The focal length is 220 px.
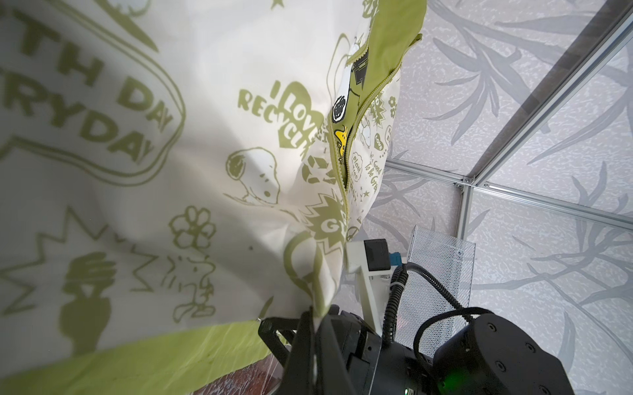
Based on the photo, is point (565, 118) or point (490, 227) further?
point (490, 227)

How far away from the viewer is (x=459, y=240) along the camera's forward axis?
0.770m

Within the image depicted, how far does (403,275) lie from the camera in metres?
0.223

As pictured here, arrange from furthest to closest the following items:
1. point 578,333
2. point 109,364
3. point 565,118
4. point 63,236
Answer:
1. point 578,333
2. point 565,118
3. point 109,364
4. point 63,236

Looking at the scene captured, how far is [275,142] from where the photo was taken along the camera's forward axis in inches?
5.13

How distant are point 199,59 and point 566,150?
93.5 centimetres

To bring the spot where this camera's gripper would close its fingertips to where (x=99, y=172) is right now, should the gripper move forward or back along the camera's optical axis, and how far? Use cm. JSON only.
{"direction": "back", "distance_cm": 2.5}

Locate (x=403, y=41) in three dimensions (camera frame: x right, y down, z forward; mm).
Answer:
(145, -239, 365)

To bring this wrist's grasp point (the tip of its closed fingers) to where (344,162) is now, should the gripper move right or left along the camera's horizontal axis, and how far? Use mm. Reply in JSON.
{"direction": "right", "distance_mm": 40}

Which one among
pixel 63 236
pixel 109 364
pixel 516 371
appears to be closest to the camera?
pixel 63 236

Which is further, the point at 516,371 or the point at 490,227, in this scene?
the point at 490,227

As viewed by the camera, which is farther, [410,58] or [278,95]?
[410,58]

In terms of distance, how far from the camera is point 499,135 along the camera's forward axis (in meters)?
0.669

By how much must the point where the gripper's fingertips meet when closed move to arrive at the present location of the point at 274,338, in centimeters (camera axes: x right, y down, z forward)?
(-3.5, 6.8, 10.3)

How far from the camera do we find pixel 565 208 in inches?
30.43

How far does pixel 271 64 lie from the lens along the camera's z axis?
10.5 cm

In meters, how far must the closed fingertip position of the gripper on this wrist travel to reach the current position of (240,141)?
0.088

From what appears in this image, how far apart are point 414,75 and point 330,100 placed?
23.55 inches

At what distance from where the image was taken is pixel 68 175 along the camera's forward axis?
6.4cm

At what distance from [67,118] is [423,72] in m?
0.717

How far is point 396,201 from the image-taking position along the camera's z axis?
2.960ft

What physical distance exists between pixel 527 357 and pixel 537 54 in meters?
0.607

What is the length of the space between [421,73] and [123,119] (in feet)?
2.321

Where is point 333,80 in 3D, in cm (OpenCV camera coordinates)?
(1.2, -7.0, 14.3)

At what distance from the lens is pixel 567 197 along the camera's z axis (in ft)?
2.478

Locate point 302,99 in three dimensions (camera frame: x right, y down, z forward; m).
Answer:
(-0.007, -0.053, 0.130)

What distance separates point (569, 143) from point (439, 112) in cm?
34.1
